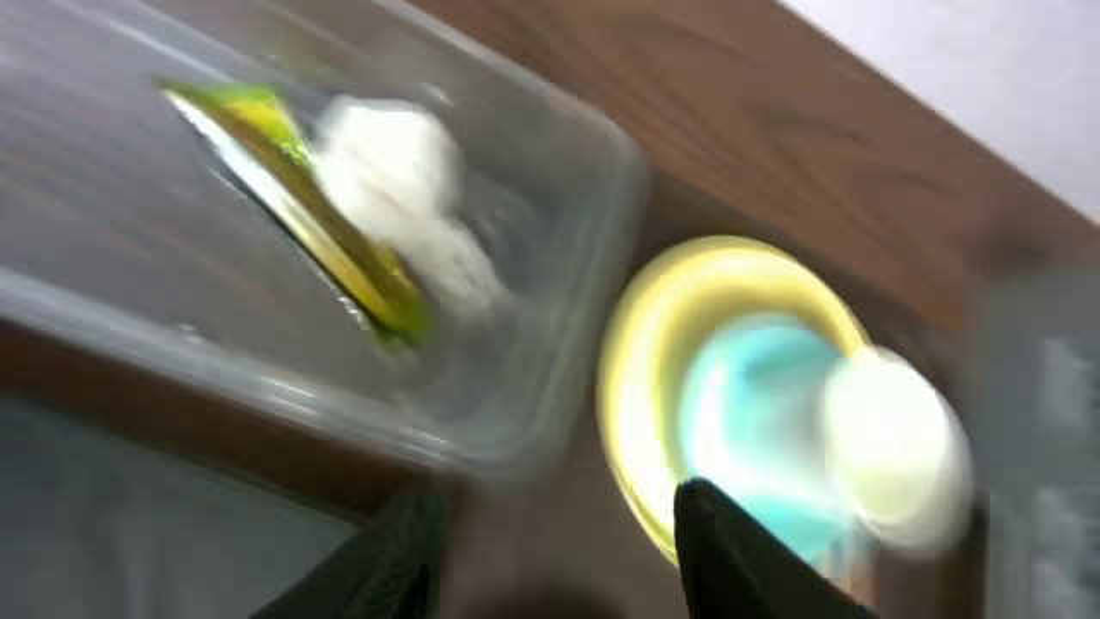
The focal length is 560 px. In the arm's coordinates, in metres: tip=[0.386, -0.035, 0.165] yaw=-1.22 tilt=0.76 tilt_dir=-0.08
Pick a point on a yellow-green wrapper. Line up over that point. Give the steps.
Yellow-green wrapper: pixel (303, 205)
Going straight down, the gripper lands at: (411, 463)
Gap right in the picture ≈ -0.054 m
Gap up in the picture ≈ 0.102 m
Picture right, in the arm's axes = (cos(yaw), sin(yaw)) = (cos(-1.22), sin(-1.22)) = (0.344, -0.939)
Picture up, in the arm's axes = (-sin(yaw), cos(yaw)) = (0.939, 0.344)
Move = gap right × picture right + gap up × picture up = -0.054 × (0.344, -0.939) + 0.102 × (0.939, 0.344) = (0.077, 0.086) m
Goal = tip + move = (0.386, -0.035) + (0.077, 0.086) = (0.463, 0.051) m
Distance to move = √(0.077² + 0.086²) = 0.115 m
Lined up before moving (within 0.02 m)? 0.115 ≥ 0.02, so no
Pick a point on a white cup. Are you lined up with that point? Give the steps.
White cup: pixel (886, 449)
Going straight down, the gripper lands at: (411, 463)
Gap right in the picture ≈ 0.192 m
Gap up in the picture ≈ 0.007 m
Picture right, in the arm's axes = (cos(yaw), sin(yaw)) = (cos(-1.22), sin(-1.22)) = (0.344, -0.939)
Picture up, in the arm's axes = (-sin(yaw), cos(yaw)) = (0.939, 0.344)
Move = gap right × picture right + gap up × picture up = 0.192 × (0.344, -0.939) + 0.007 × (0.939, 0.344) = (0.073, -0.178) m
Goal = tip + move = (0.386, -0.035) + (0.073, -0.178) = (0.459, -0.213) m
Distance to move = √(0.073² + (-0.178)²) = 0.192 m
Lined up (within 0.02 m)? 0.192 ≥ 0.02, so no
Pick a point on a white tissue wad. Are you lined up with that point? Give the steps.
White tissue wad: pixel (404, 164)
Going straight down, the gripper lands at: (411, 463)
Gap right in the picture ≈ -0.017 m
Gap up in the picture ≈ 0.123 m
Picture right, in the arm's axes = (cos(yaw), sin(yaw)) = (cos(-1.22), sin(-1.22)) = (0.344, -0.939)
Picture up, in the arm's axes = (-sin(yaw), cos(yaw)) = (0.939, 0.344)
Move = gap right × picture right + gap up × picture up = -0.017 × (0.344, -0.939) + 0.123 × (0.939, 0.344) = (0.110, 0.058) m
Goal = tip + move = (0.386, -0.035) + (0.110, 0.058) = (0.496, 0.023) m
Distance to move = √(0.110² + 0.058²) = 0.124 m
Lined up (within 0.02 m)? 0.124 ≥ 0.02, so no
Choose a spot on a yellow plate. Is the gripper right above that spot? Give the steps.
Yellow plate: pixel (645, 372)
Going straight down, the gripper lands at: (411, 463)
Gap right in the picture ≈ 0.119 m
Gap up in the picture ≈ 0.047 m
Picture right, in the arm's axes = (cos(yaw), sin(yaw)) = (cos(-1.22), sin(-1.22)) = (0.344, -0.939)
Picture up, in the arm's axes = (-sin(yaw), cos(yaw)) = (0.939, 0.344)
Move = gap right × picture right + gap up × picture up = 0.119 × (0.344, -0.939) + 0.047 × (0.939, 0.344) = (0.085, -0.096) m
Goal = tip + move = (0.386, -0.035) + (0.085, -0.096) = (0.471, -0.131) m
Distance to move = √(0.085² + (-0.096)²) = 0.128 m
Lined up (within 0.02 m)? 0.128 ≥ 0.02, so no
